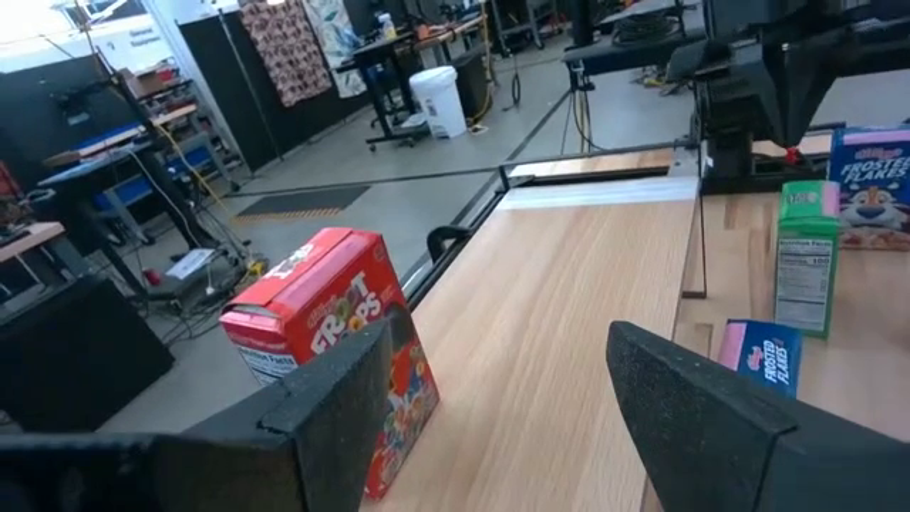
> To set a sponge in the same half of the image as the blue box located at <762, 343>, should the robot put it in the right or left half?
right
> Which half of the picture would contain the blue box located at <762, 343>, left or right, after a flip that keeps the top and bottom edges where they are?
left
